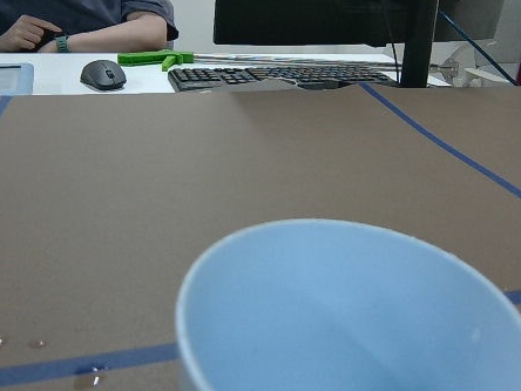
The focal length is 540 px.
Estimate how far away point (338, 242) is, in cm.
17.3
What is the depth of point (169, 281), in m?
0.285
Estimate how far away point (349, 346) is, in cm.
17.5
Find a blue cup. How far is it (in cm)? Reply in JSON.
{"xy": [302, 312], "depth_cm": 17.3}
